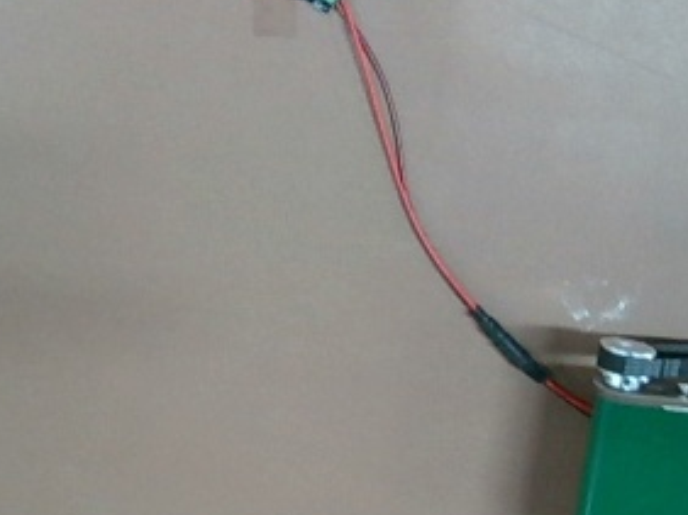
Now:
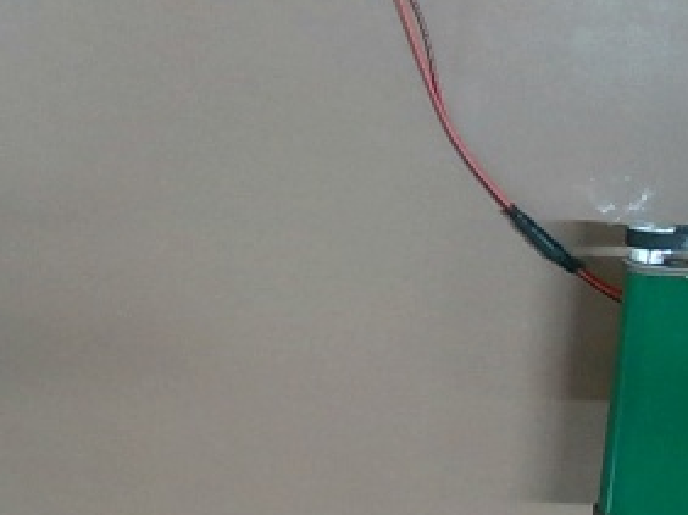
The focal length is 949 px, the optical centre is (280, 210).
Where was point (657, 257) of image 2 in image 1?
[632, 384]
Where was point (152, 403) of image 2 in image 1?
[73, 497]
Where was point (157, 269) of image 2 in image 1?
[85, 353]
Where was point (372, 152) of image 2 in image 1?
[327, 239]
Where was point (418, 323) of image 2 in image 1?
[368, 426]
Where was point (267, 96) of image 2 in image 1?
[215, 172]
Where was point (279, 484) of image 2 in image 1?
out of view
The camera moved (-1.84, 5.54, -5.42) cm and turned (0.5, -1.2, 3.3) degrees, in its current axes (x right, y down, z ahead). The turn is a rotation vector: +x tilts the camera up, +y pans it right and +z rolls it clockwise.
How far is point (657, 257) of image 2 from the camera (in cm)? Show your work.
Match in image 1: (632, 384)
Lens distortion: small
Without the rotation = (632, 384) rotated by (-0.5, 1.2, -3.3) degrees = (665, 373)
Parallax in y = 373 - 257 = 116 px
Pixels from centre = 373 - 210 = 163 px
Depth = (focal length * move down - pixels from centre * move ahead) / parallax = (949 * 5.54 - 163 * (-5.42)) / 116 = (5257.46 - (-883.46)) / 116 = 6140.92 / 116 = 52.9 cm
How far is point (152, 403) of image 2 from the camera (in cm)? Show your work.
Match in image 1: (73, 497)
Lens distortion: small
Without the rotation = (73, 497) rotated by (-0.5, 1.2, -3.3) degrees = (110, 516)
Parallax in y = 516 - 403 = 113 px
Pixels from centre = 516 - 210 = 306 px
Depth = (focal length * move down - pixels from centre * move ahead) / parallax = (949 * 5.54 - 306 * (-5.42)) / 113 = (5257.46 - (-1658.52)) / 113 = 6915.98 / 113 = 61.2 cm
